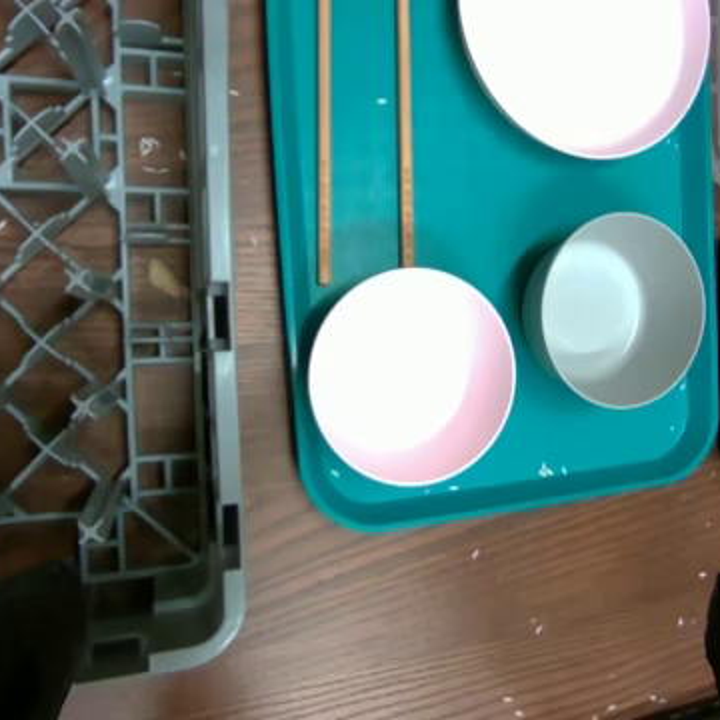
Query: Which is closer to your fingertips, the small pink bowl seen at (413, 373) or the teal tray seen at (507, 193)?
Result: The small pink bowl
